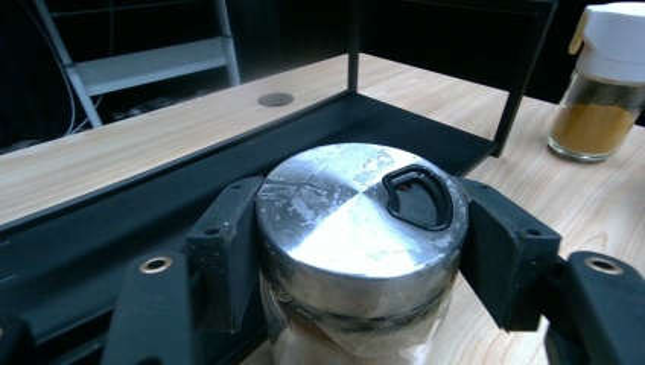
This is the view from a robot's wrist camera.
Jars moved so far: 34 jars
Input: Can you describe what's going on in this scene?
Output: A black gripper is holding a container by its round, silver-coloured metal lid above a light wood table. A black rack or tray with a thin frame sits on the table behind it, and a glass jar with a white top stands off to the right. The background is dark, with part of a pale metal frame visible.
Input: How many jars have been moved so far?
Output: 34 jars
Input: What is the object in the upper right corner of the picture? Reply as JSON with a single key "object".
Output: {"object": "glass jar with a white top and yellowish-brown contents"}
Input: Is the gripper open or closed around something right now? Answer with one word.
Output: Closed
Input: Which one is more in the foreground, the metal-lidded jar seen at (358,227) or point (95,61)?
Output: Pretty sure it's the metal-lidded jar seen at (358,227).
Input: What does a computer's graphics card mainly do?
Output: Renders images for the display
